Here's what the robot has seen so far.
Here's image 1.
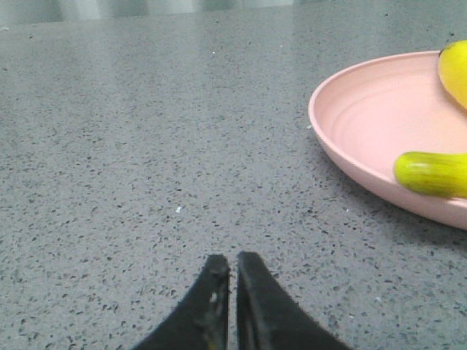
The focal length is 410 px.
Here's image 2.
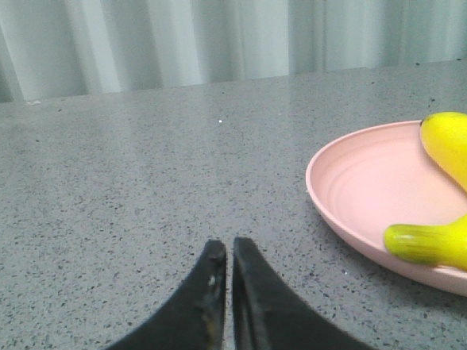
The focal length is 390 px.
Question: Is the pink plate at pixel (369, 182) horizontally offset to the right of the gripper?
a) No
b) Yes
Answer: b) Yes

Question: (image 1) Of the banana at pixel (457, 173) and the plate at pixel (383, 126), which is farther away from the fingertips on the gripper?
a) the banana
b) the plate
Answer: b) the plate

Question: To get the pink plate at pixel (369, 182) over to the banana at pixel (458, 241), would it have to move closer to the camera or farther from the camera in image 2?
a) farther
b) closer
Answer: b) closer

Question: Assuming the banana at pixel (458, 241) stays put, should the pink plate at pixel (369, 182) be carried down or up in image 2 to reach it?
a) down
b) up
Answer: a) down

